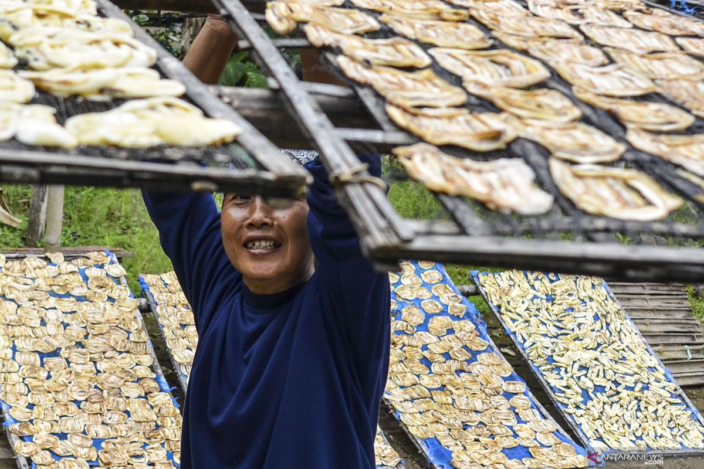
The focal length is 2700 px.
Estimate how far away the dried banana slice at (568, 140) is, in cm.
328.1
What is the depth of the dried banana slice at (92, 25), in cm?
340.8
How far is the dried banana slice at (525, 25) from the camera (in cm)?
366.3
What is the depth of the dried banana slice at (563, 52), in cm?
356.0
